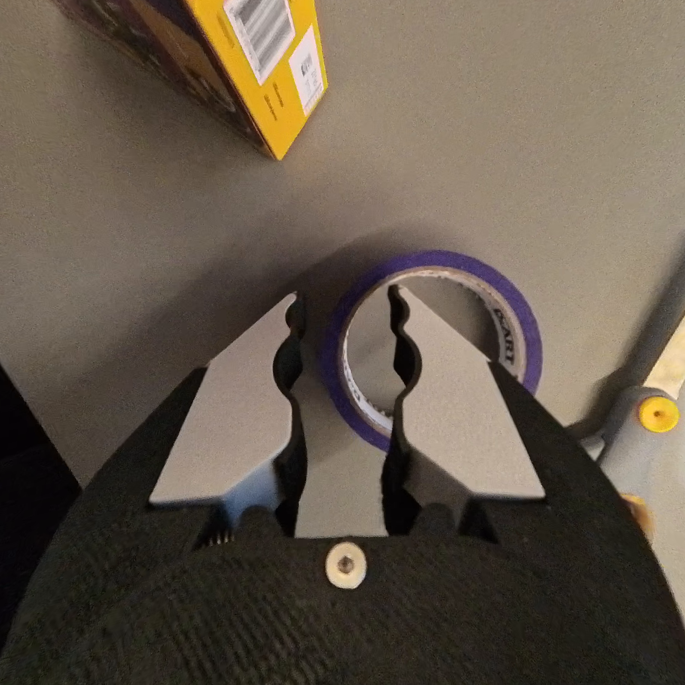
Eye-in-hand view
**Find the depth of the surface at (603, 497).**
approximately 6.3 cm

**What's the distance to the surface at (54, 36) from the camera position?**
approximately 17.2 cm

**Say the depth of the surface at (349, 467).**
approximately 18.7 cm

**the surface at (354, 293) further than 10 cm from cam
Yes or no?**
yes

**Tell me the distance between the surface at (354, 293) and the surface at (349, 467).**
approximately 9.4 cm

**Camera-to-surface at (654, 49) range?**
approximately 14.9 cm

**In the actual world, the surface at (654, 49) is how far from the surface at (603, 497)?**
approximately 21.0 cm

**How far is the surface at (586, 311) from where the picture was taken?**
approximately 16.7 cm

